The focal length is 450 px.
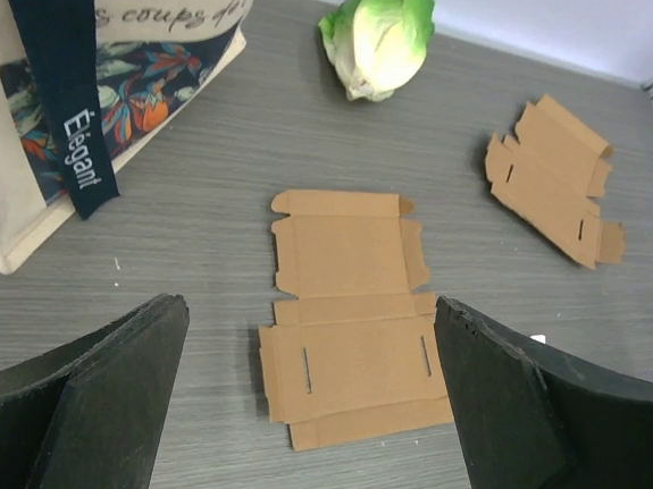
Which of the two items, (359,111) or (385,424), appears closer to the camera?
(385,424)

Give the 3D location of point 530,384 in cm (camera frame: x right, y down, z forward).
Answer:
(3.8, 2.6, 8.3)

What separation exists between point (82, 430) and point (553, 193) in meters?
0.637

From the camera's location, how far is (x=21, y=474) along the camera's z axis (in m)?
0.064

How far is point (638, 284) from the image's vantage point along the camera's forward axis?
606 millimetres

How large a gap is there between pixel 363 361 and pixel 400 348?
0.042m

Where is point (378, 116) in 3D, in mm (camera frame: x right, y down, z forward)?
(62, -153, 535)

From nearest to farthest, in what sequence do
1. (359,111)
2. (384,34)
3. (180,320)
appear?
(180,320) < (384,34) < (359,111)

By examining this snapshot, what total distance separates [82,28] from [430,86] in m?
0.465

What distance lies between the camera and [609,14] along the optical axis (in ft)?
2.204

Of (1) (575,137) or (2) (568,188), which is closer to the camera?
(2) (568,188)

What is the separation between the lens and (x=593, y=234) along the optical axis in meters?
0.598

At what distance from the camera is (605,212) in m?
0.638

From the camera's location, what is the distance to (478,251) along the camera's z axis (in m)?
0.517

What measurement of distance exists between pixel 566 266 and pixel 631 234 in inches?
6.39

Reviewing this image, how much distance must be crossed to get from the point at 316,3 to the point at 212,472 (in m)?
0.537

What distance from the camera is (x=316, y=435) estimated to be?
1.219ft

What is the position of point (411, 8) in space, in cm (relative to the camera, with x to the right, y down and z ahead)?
(9.2, -25.5, 48.3)

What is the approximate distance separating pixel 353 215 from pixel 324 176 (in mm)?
51

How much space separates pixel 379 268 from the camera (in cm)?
45.7

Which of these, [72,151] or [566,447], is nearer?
[566,447]

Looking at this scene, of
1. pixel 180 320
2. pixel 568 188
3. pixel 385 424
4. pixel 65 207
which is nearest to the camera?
pixel 180 320

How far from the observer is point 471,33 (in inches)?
26.32
